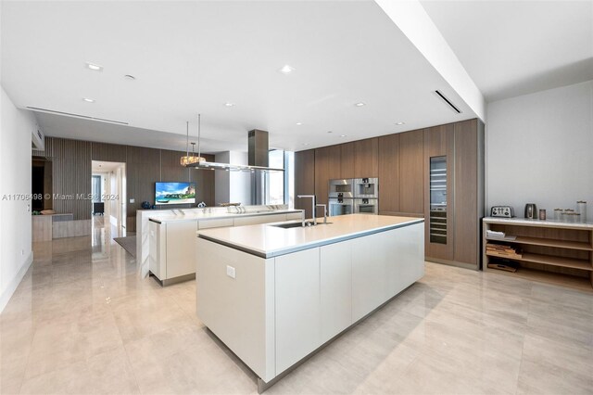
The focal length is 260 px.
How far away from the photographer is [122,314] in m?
2.56

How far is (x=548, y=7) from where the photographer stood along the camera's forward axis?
219cm

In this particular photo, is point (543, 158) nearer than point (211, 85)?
No

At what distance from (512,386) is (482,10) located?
2885 mm

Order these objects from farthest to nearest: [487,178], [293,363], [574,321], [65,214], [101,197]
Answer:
[101,197], [65,214], [487,178], [574,321], [293,363]

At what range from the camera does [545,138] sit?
3.88 metres

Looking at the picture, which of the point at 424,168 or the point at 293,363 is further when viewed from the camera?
the point at 424,168

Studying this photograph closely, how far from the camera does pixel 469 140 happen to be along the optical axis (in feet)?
13.4

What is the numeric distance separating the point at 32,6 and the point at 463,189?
5.14m

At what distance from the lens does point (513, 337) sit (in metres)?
2.20

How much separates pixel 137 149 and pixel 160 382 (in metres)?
8.18

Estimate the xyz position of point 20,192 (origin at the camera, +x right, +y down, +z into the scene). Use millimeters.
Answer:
(-3930, -73, 3652)

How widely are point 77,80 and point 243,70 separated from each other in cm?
171

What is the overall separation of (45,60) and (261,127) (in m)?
2.82

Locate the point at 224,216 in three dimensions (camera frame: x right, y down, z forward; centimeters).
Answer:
(-112, 30, 399)

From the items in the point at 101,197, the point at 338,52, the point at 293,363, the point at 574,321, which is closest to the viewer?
the point at 293,363

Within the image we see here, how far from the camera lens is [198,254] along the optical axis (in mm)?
2279

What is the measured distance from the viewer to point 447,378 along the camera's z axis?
5.58 ft

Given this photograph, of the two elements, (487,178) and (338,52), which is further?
(487,178)

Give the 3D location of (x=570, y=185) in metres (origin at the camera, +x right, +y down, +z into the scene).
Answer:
(3.93, -0.17, 3.68)

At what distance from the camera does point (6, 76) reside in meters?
2.50

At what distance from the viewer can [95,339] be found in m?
2.14

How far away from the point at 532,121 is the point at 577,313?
112 inches
